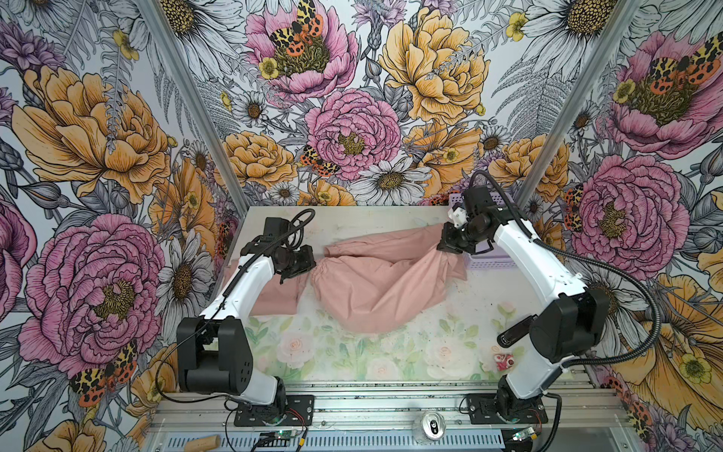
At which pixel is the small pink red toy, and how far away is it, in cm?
(503, 362), 79.7 cm
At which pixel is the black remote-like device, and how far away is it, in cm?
(504, 339), 87.0 cm
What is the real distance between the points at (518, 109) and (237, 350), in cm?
104.8
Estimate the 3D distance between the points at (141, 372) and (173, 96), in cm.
74.8
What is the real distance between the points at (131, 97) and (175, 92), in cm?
18.1
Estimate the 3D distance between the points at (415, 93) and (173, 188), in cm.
78.4
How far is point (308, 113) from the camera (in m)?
0.956
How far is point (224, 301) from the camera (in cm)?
48.5
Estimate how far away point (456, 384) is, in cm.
82.4
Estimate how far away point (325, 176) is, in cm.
115.4
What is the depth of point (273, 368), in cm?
82.8
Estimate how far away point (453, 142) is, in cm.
104.3
